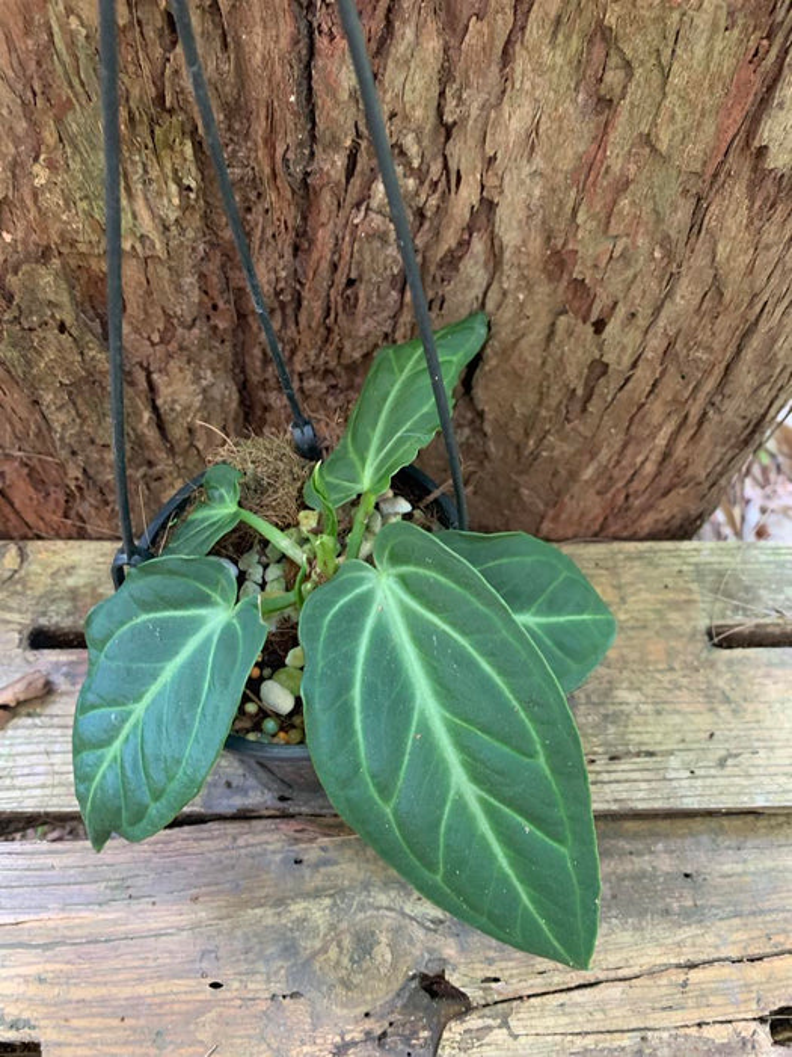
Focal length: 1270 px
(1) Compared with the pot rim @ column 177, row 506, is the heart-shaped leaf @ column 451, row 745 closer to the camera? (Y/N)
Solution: Y
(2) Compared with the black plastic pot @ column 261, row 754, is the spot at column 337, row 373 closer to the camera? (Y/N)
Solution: N
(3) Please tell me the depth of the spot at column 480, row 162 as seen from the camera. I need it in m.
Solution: 0.469 meters
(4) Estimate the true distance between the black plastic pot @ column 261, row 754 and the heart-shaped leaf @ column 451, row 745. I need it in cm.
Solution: 9.0 centimeters
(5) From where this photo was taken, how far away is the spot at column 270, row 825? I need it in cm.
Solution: 53.1 centimeters
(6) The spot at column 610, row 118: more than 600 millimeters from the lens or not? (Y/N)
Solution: N
